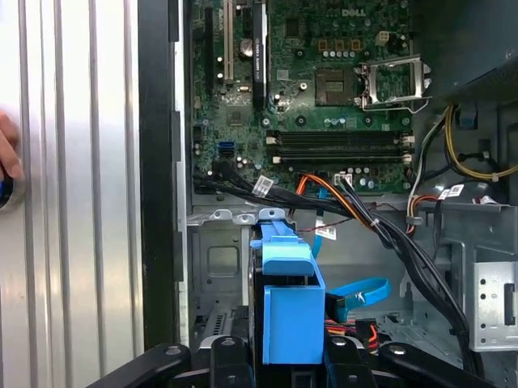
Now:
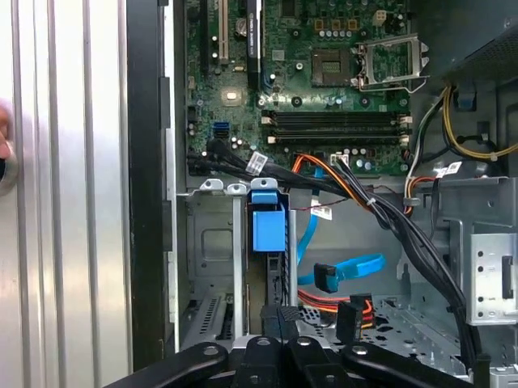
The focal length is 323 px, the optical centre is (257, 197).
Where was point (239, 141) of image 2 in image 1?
[245, 161]
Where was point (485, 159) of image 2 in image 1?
[486, 180]
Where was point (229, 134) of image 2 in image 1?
[234, 153]
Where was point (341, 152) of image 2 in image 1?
[345, 171]
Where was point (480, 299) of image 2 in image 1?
[483, 326]
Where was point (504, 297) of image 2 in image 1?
[506, 323]
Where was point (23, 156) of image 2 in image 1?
[30, 172]
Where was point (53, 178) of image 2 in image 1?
[60, 195]
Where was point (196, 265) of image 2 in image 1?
[201, 282]
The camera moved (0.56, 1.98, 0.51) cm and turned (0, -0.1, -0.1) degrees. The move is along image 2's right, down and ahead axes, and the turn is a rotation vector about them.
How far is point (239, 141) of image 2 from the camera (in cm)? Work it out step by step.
Same point in image 1: (245, 161)
Lens distortion: small
Without the rotation = (245, 161) rotated by (0, 0.1, 0.1) degrees = (246, 161)
Shift in y = 161 - 141 = 20 px
Pixels from centre = 161 - 197 = -36 px
Depth = (focal length * move down - pixels from centre * move ahead) / shift = (323 * 1.98 - (-36) * 0.51) / 20 = (639.54 - (-18.36)) / 20 = 657.9 / 20 = 32.9 cm
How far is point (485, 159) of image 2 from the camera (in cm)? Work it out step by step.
Same point in image 1: (486, 180)
Lens distortion: small
Without the rotation = (486, 180) rotated by (0, 0.1, 0.1) degrees = (487, 180)
Shift in y = 180 - 159 = 21 px
Pixels from centre = 180 - 197 = -17 px
Depth = (focal length * move down - pixels from centre * move ahead) / shift = (323 * 1.98 - (-17) * 0.51) / 21 = (639.54 - (-8.67)) / 21 = 648.21 / 21 = 30.9 cm
